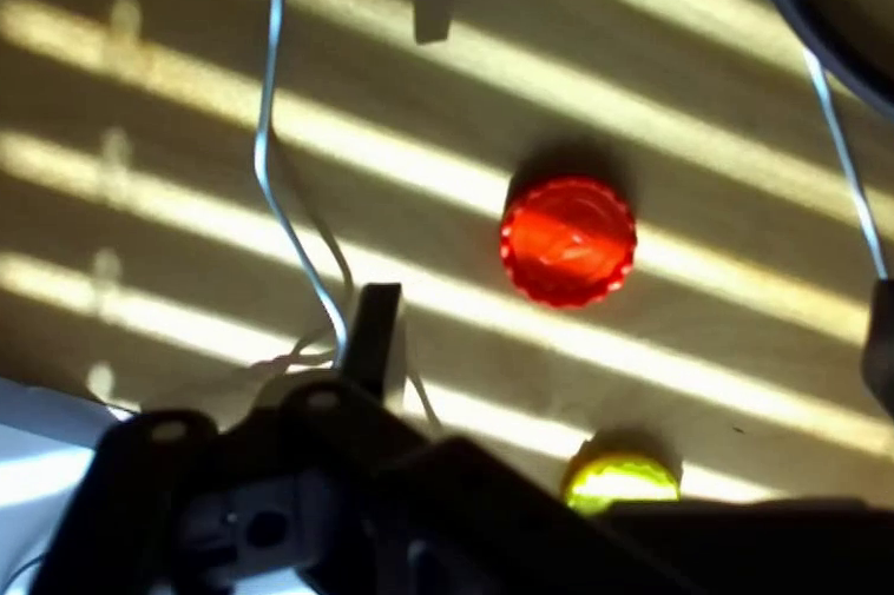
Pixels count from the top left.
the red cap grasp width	3 centimeters
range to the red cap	19 centimeters
